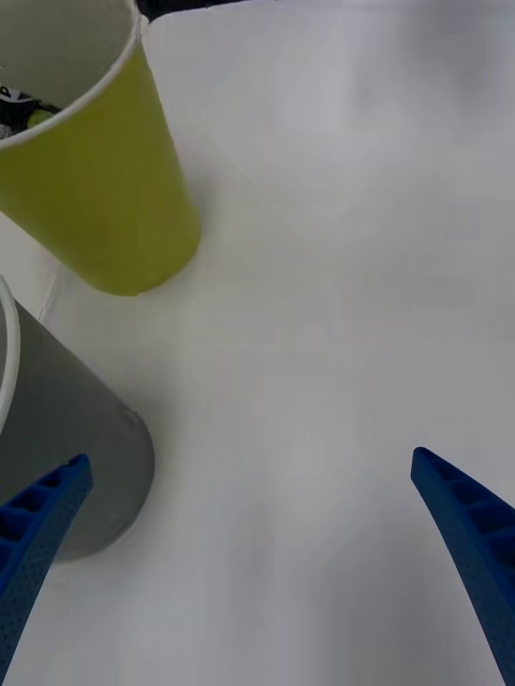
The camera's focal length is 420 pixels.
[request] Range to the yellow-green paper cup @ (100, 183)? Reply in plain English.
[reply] From where the picture was taken, the yellow-green paper cup @ (100, 183) is about 33.9 cm away.
